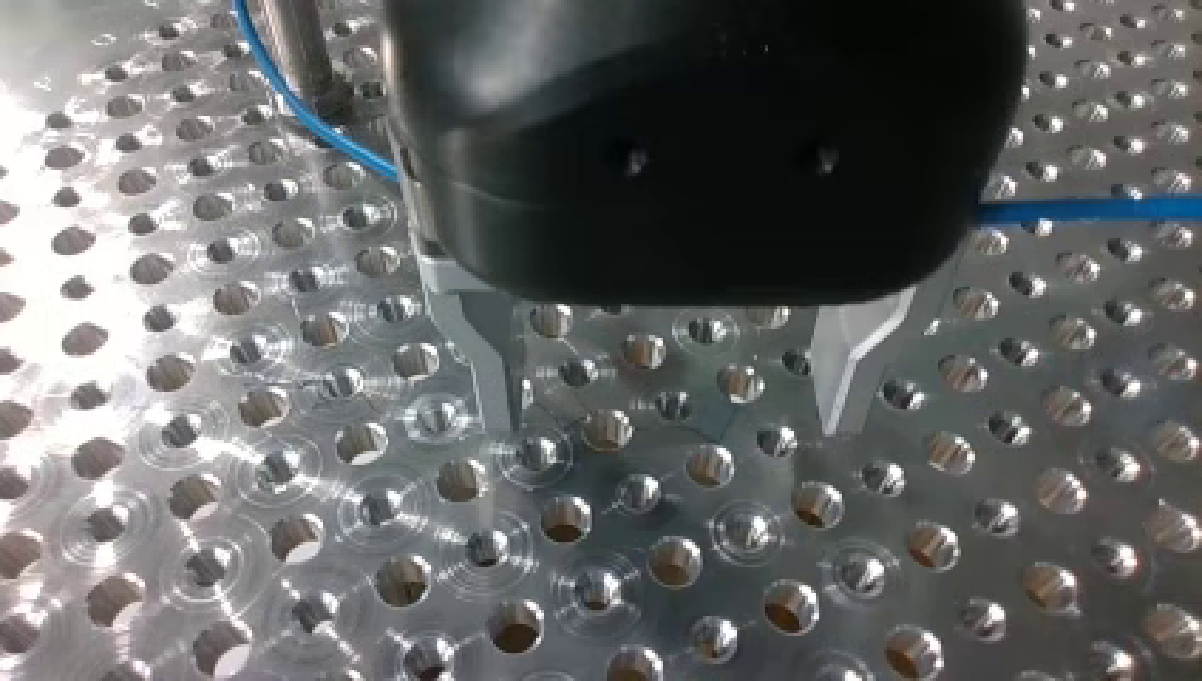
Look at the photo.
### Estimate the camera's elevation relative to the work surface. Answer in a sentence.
The camera is 5.4 inches above the work surface.

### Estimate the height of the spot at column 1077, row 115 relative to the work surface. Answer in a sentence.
Relative to the work surface, the height of the spot at column 1077, row 115 is 0.0 inches.

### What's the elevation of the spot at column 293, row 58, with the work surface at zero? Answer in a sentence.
Relative to the work surface, the height of the spot at column 293, row 58 is 0.6 inches.

